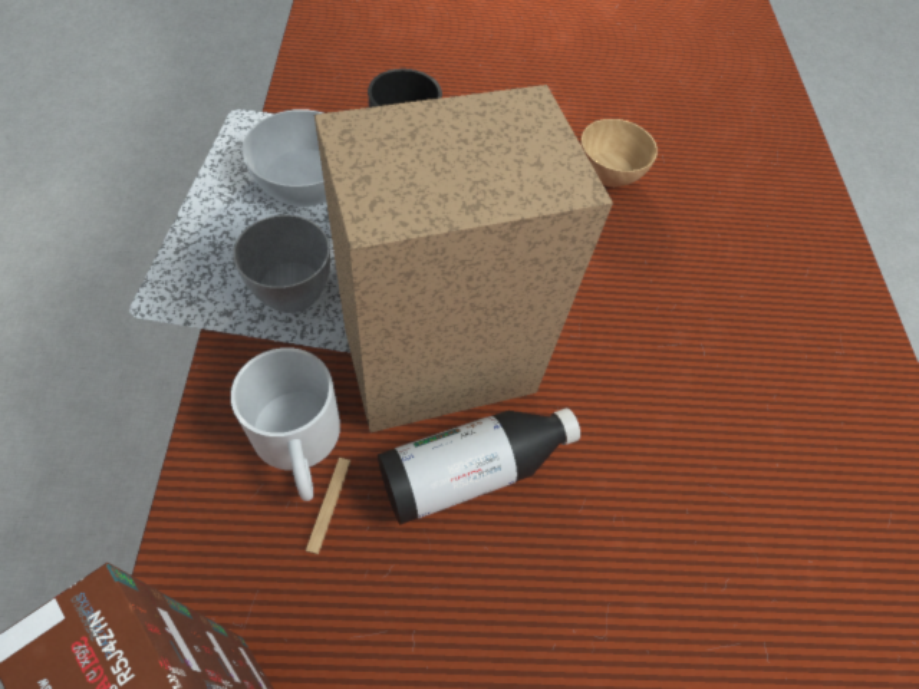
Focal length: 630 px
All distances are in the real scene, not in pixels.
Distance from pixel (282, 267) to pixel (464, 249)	33 centimeters
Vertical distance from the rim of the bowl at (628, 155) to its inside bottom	4 centimeters
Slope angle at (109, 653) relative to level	0 deg
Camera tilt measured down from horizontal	58 deg
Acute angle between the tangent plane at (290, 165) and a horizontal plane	0 deg
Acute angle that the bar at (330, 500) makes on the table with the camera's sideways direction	77 deg
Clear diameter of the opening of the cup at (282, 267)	9 centimeters
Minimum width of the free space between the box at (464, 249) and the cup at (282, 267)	3 centimeters
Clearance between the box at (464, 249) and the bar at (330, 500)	3 centimeters
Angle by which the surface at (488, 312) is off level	90 deg
